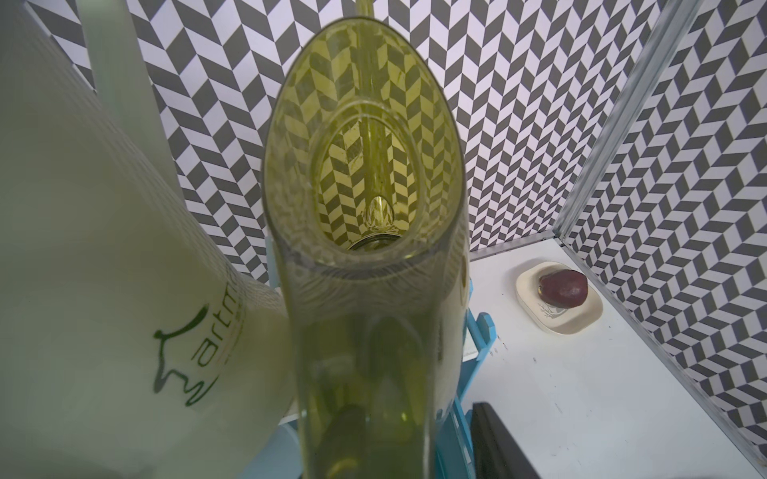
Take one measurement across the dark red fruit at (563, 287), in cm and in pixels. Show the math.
Actual size ~ 6.8 cm
Edges: (563, 270), (563, 307)
Size in the image = 307 - 270 = 37 px
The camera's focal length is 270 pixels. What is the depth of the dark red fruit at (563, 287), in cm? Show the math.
Depth = focal length * actual size / size in the image = 270 * 6.8 / 37 = 49.6 cm
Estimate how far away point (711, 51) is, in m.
0.385
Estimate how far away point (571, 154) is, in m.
0.555
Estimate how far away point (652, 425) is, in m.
0.418
